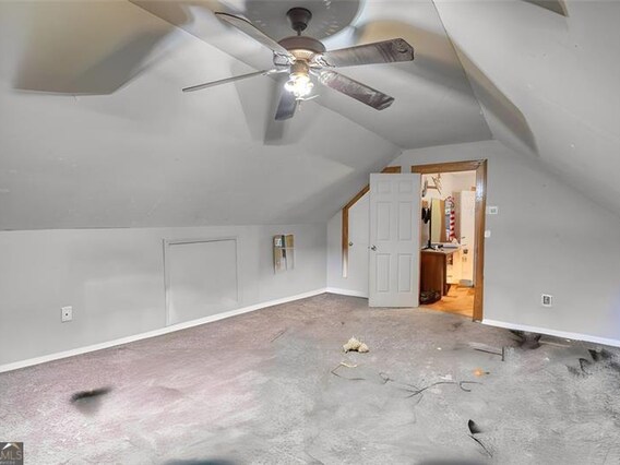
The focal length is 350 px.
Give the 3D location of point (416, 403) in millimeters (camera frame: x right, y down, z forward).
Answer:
(758, 1218, 2481)

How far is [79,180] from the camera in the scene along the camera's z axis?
285cm

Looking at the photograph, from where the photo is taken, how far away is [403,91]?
2937 millimetres

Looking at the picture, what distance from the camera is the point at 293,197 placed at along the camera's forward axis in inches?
186

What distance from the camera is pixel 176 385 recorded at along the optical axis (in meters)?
2.72

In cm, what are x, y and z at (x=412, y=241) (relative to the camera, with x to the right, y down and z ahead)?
(148, 13, 504)

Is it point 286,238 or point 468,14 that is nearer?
point 468,14

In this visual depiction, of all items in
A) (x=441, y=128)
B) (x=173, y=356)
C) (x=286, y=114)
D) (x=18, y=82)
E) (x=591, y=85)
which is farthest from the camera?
(x=441, y=128)

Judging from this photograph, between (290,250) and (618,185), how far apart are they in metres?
3.90

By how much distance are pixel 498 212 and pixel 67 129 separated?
4525 mm

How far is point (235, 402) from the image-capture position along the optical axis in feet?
8.14

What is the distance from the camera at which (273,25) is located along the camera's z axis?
78.6 inches

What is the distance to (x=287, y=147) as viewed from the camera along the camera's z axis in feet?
12.4

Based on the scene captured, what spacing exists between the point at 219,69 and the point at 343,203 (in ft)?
11.3

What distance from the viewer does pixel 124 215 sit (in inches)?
136

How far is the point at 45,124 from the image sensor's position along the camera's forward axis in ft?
7.53

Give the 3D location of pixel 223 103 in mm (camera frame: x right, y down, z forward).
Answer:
(-723, -1076, 2868)

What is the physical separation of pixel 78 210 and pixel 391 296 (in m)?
4.01

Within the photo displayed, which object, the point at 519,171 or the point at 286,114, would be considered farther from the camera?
the point at 519,171

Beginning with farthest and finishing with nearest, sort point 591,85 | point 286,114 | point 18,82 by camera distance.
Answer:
1. point 286,114
2. point 18,82
3. point 591,85

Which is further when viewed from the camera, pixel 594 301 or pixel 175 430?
pixel 594 301

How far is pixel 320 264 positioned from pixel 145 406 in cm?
383

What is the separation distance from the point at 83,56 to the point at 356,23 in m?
1.59
